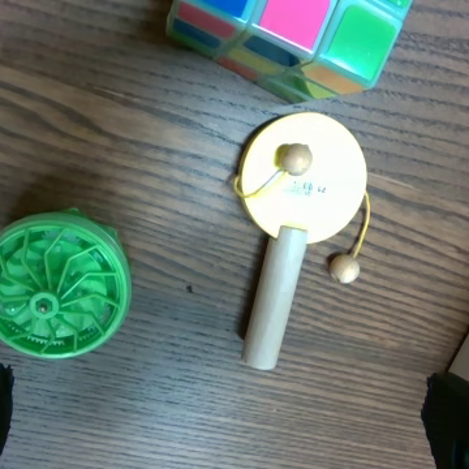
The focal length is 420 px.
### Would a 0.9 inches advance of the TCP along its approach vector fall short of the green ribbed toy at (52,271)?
yes

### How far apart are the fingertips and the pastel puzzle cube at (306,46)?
3.3 inches

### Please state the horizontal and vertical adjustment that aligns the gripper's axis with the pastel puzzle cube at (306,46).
right by 0.9 inches and up by 2.7 inches

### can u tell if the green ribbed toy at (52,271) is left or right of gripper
left

